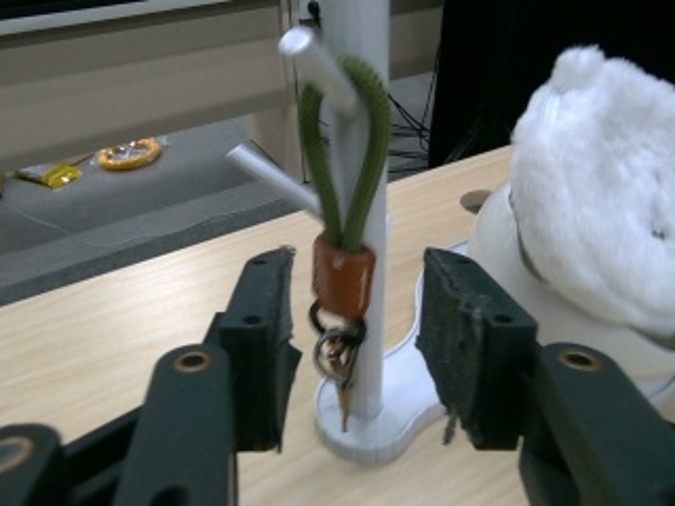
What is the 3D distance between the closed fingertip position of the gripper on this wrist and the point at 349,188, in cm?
5.2

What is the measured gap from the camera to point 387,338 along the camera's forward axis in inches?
12.25

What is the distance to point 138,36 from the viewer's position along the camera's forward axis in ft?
4.165

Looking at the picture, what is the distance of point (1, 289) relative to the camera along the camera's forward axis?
137.1 cm

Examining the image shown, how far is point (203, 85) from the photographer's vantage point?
4.785 ft

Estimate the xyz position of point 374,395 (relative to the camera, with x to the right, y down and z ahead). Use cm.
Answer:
(1.9, 7.3, 23.6)

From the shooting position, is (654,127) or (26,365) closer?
(654,127)

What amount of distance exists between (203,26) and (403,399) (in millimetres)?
1421

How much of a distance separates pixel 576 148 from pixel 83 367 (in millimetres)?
309

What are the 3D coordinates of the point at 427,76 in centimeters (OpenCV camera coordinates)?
(43.7, -86.5, 225.4)

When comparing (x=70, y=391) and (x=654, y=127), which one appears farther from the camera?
(x=70, y=391)

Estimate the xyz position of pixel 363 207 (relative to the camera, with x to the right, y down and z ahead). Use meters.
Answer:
(0.008, -0.015, 0.151)

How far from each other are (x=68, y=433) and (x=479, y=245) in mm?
257

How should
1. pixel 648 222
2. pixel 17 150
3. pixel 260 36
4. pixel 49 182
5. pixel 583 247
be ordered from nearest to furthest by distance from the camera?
1. pixel 583 247
2. pixel 648 222
3. pixel 17 150
4. pixel 260 36
5. pixel 49 182

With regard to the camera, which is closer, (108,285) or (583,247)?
(583,247)

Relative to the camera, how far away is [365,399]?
235 mm

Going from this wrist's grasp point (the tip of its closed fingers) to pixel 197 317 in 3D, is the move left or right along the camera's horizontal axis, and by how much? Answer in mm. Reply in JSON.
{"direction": "left", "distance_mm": 109}

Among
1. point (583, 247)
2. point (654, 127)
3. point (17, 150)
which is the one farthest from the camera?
point (17, 150)

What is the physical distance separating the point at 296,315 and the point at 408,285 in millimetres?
90

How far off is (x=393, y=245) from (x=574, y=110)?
0.718 feet

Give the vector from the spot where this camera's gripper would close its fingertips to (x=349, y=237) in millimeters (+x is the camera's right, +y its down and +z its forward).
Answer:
(-2, -12, 43)

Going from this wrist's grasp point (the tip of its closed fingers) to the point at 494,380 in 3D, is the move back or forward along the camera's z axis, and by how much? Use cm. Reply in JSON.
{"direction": "back", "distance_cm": 3.7}

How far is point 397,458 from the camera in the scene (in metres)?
0.243

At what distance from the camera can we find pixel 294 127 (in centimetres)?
172.7

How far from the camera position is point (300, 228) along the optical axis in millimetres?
423

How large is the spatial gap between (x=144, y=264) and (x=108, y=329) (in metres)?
0.080

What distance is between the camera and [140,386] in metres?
0.281
